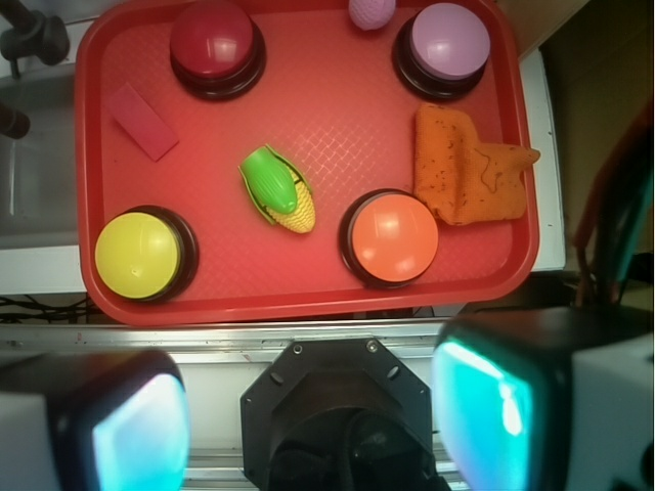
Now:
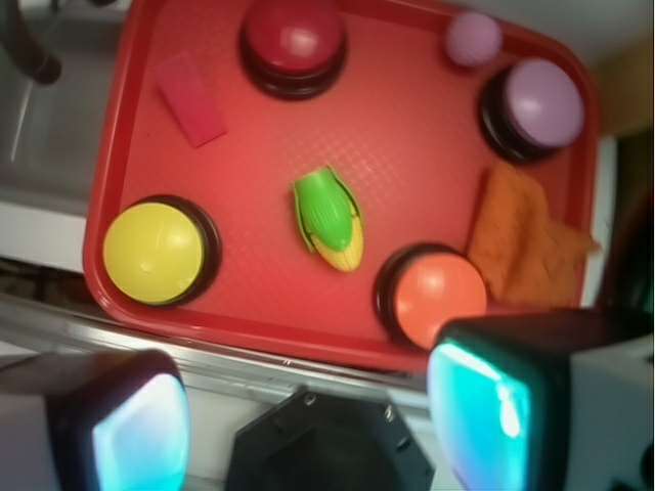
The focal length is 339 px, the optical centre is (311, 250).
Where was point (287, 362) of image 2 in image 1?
[274, 325]
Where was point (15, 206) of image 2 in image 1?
[21, 248]
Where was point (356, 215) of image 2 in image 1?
[299, 180]
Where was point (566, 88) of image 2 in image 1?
[467, 21]
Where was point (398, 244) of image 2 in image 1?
[350, 200]
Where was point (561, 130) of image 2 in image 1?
[474, 60]
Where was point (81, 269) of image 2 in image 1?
[84, 286]
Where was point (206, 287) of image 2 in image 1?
[191, 277]
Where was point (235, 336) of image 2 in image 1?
[224, 311]
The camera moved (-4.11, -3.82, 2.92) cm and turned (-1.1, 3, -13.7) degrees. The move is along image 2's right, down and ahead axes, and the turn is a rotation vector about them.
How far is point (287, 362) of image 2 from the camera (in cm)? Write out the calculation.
Same point in image 1: (274, 325)
Lens distortion: small
With the camera's turn undone = (274, 325) rotated by (1.1, -3, 13.7) degrees = (240, 306)
Parallax in y = 306 - 362 = -56 px
Pixels from centre = 306 - 250 = 56 px
Depth = (focal length · move down - pixels from centre · move ahead) / parallax = (339 · (-3.82) - 56 · 2.92) / (-56) = (-1294.98 - 163.52) / (-56) = -1458.5 / (-56) = 26.0 cm
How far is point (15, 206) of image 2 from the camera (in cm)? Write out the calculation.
Same point in image 1: (21, 248)
Lens distortion: too large to triangulate
Depth by eye ≈ 25.0 cm
